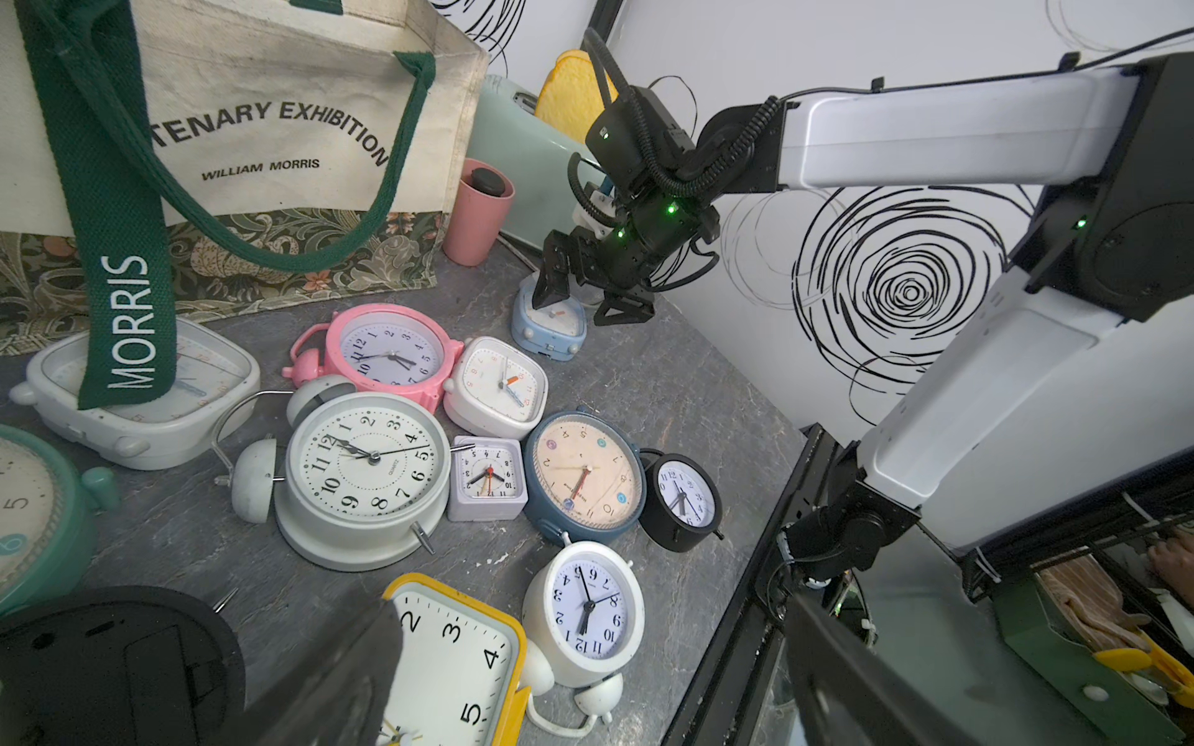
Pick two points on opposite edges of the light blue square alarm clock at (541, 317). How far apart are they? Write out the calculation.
Real span ≈ 9.4 cm
Opposite edges: (515, 301), (582, 344)
Span in the image = sqrt((582 - 515)^2 + (344 - 301)^2) = 80 px
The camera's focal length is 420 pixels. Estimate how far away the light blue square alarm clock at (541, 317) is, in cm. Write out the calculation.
Distance from the camera = focal length * real span / span in the image = 420 * 9.4 / 80 = 49.4 cm
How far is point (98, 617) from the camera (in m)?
0.188
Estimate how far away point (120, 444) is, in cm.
23.9
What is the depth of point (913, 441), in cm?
36.0
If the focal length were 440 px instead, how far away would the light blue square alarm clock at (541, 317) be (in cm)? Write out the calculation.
Distance from the camera = focal length * real span / span in the image = 440 * 9.4 / 80 = 51.7 cm
